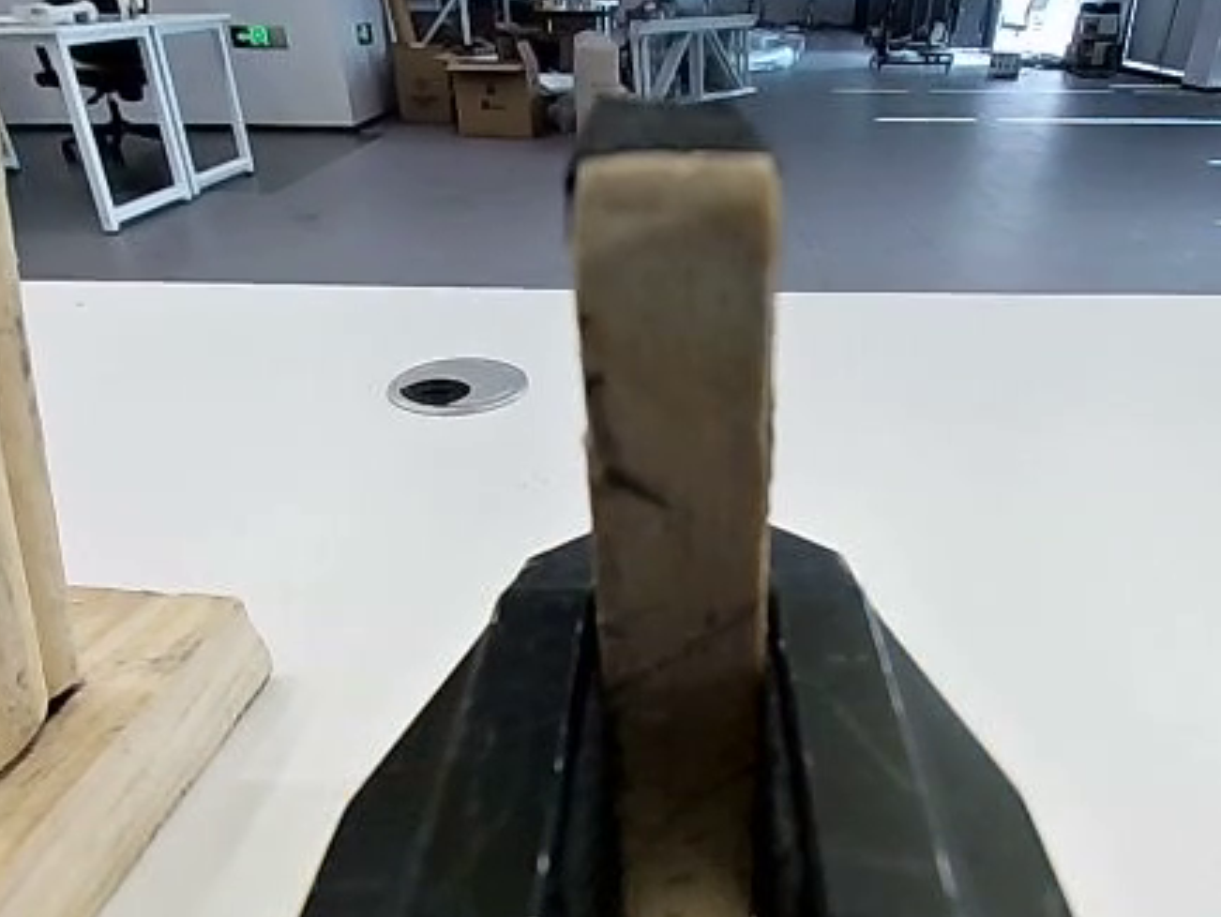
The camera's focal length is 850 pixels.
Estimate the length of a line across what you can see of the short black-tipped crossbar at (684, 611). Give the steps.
Physical span ≈ 1.3 cm
Edges: (597, 609), (766, 614)
Apparent span = √((766 - 597)² + (614 - 609)²) = 169 px
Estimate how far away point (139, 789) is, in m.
0.164
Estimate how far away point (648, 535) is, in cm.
6.2
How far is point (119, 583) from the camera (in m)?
0.235
